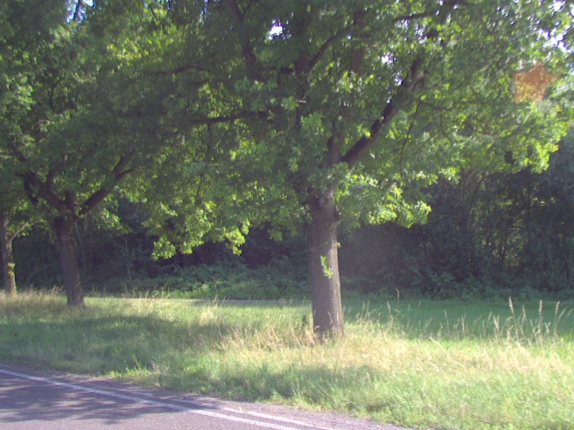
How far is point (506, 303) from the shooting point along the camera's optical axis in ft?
78.0

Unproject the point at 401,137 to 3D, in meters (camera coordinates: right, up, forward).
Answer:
(2.79, 1.83, 15.27)

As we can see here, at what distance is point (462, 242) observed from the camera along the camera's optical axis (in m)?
29.8

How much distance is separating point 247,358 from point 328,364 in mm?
1719

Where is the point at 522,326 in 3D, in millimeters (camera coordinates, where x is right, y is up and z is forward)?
(7040, -3273, 18344)

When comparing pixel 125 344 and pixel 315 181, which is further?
pixel 125 344

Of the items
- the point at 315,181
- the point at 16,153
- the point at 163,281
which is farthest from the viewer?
the point at 163,281

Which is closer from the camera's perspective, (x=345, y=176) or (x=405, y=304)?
(x=345, y=176)

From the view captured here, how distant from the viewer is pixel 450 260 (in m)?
30.5

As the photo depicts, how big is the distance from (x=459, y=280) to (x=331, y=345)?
21460 millimetres

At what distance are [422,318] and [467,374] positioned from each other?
41.9 feet

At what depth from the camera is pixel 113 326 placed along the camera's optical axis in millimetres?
15054

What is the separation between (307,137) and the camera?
1018 centimetres

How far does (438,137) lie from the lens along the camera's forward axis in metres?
16.6

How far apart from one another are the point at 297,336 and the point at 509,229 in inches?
784

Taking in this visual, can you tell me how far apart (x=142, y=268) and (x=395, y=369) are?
114 ft

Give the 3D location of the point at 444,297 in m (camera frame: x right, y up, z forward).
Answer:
(7.16, -3.70, 27.98)

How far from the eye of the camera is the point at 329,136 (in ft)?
30.5

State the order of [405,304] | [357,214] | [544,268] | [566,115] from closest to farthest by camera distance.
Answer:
[566,115], [357,214], [405,304], [544,268]

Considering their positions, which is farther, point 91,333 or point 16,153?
point 16,153

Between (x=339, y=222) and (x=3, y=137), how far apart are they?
1359cm

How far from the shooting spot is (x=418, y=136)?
15.4 meters

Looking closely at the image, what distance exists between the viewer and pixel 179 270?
39.3 metres
